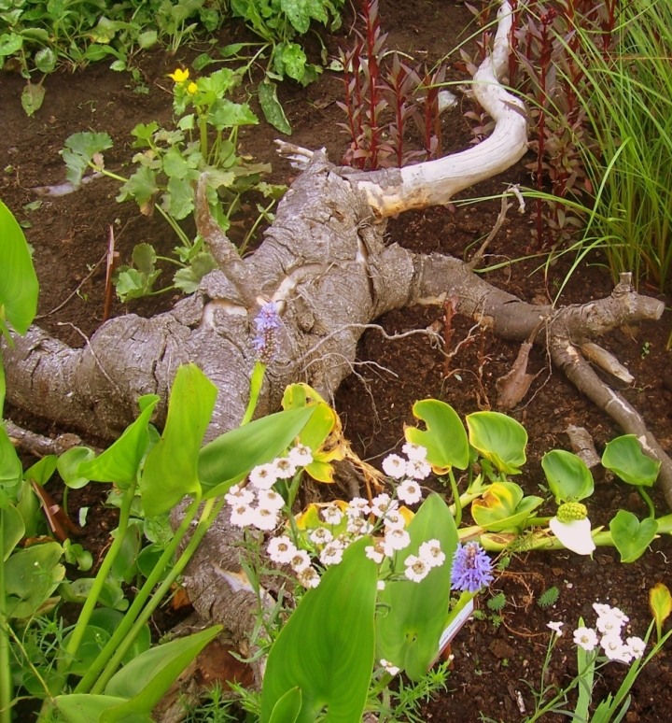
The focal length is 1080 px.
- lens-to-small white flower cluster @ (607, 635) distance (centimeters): 78.4
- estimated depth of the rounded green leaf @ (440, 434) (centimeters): 100.0
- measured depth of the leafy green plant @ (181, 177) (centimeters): 128.9
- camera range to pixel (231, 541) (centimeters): 92.5
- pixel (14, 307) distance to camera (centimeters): 90.3
